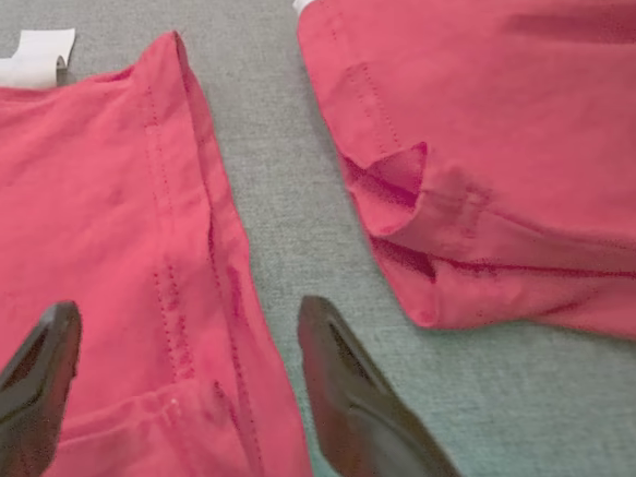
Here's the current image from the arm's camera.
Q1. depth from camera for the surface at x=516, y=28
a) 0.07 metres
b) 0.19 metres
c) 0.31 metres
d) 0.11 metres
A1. b)

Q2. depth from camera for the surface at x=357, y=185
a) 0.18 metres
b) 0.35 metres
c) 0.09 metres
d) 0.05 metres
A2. a)

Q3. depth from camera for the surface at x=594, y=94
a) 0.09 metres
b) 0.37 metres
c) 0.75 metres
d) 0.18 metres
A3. d)

